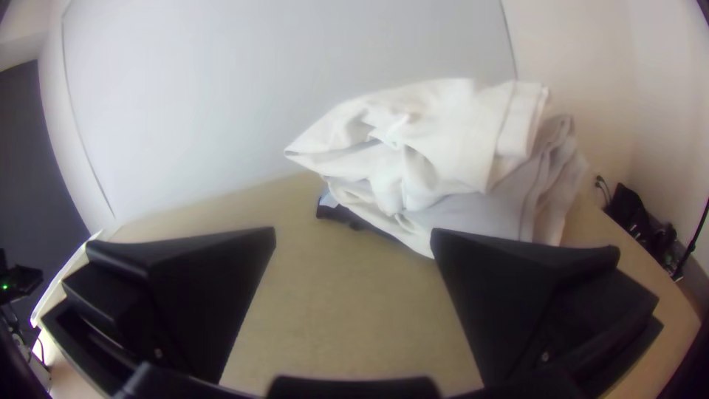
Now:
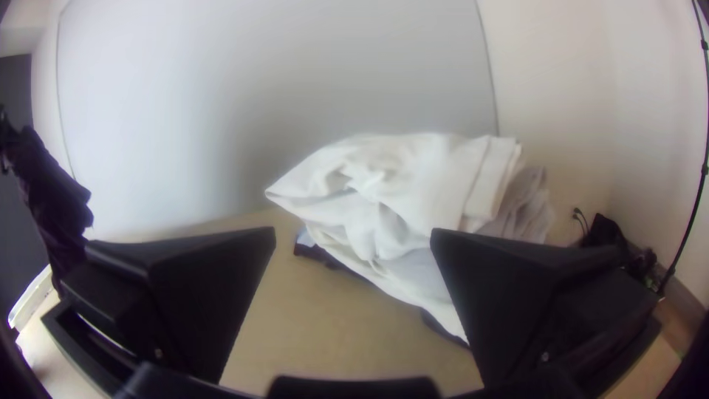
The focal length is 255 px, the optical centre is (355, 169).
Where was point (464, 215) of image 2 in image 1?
[497, 153]
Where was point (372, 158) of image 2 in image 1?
[395, 101]
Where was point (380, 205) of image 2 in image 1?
[406, 149]
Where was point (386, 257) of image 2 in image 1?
[414, 207]
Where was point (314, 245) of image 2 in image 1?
[338, 205]
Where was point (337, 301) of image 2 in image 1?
[363, 261]
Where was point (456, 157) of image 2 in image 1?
[483, 98]
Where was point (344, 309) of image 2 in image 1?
[370, 270]
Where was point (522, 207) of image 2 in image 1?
[554, 150]
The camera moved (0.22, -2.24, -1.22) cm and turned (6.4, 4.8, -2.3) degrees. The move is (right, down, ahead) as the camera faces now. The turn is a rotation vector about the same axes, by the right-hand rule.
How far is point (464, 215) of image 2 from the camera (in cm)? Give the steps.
Match in image 1: (497, 153)
Lens distortion: too large to triangulate
Estimated depth ≈ 16.5 cm
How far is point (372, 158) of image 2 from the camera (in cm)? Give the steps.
Match in image 1: (395, 101)
Lens distortion: small
Corrected for the turn = (395, 101) rotated by (-6.4, -4.8, 2.3) degrees = (375, 132)
Parallax in y = 132 - 158 = -26 px
Pixels from centre = 132 - 169 = -37 px
Depth = (focal length · move down - pixels from centre · move ahead) / parallax = (255 · (-2.24) - (-37) · (-1.22)) / (-26) = (-571.2 - 45.14) / (-26) = -616.34 / (-26) = 23.7 cm
